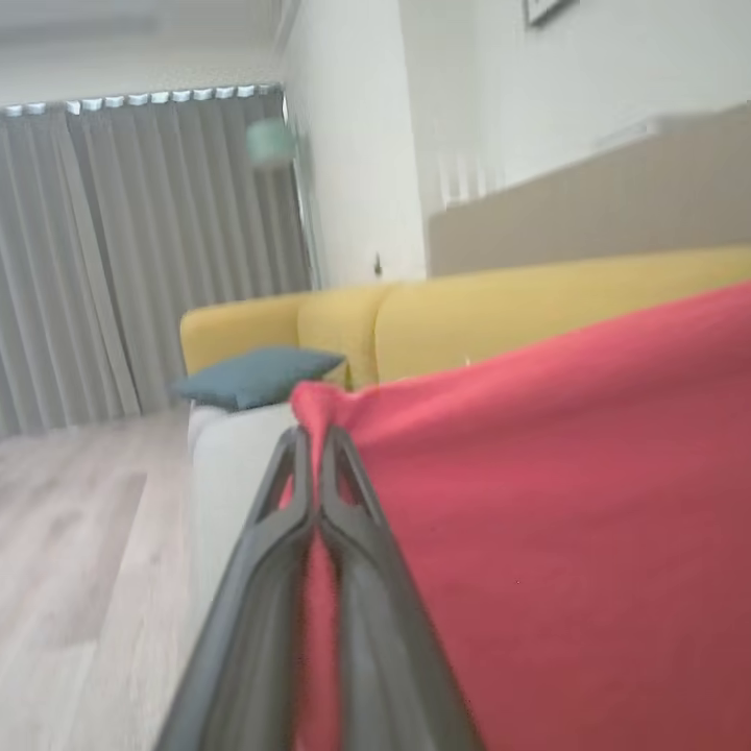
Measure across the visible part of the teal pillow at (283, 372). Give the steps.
Actual span ~ 60.2 cm
Edge pixels: (179, 395), (344, 360)
Apparent span = sqrt((344 - 179)**2 + (395 - 360)**2) = 169 px
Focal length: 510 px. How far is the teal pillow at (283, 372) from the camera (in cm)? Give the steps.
Depth = focal length * actual span / apparent span = 510 * 60.2 / 169 = 181.7 cm
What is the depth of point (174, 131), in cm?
344.8
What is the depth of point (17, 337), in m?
3.416
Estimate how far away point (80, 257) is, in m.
3.420
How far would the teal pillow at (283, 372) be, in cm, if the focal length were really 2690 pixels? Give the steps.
Depth = focal length * actual span / apparent span = 2690 * 60.2 / 169 = 958.2 cm
